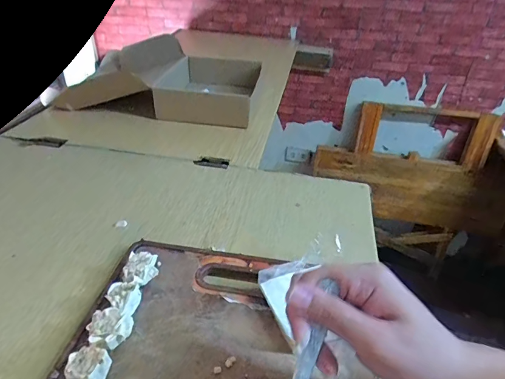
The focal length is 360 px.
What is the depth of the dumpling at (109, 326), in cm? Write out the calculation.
Edges: (116, 308), (97, 344)
Actual size ~ 3.9 cm
Size in pixels = sqrt((116 - 97)**2 + (344 - 308)**2) = 41 px
Depth = focal length * actual size / size in pixels = 360 * 3.9 / 41 = 34.2 cm
